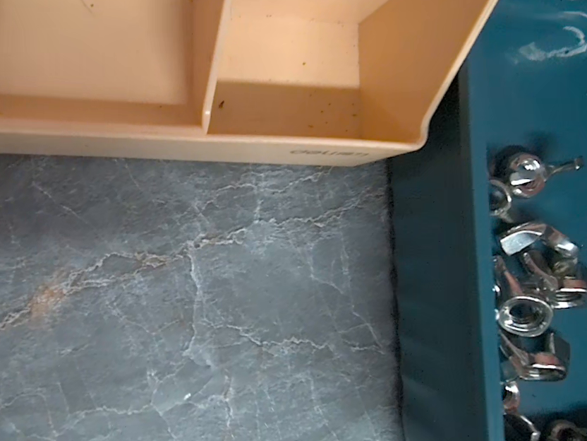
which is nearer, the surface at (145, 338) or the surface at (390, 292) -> The surface at (145, 338)
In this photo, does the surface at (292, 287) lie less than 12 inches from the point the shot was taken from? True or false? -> True
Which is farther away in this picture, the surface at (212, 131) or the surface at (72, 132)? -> The surface at (212, 131)
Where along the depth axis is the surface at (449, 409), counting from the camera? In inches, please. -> 7.7 inches
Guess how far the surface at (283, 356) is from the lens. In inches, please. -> 8.6 inches
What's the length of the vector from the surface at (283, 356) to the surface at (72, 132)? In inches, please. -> 5.1 inches
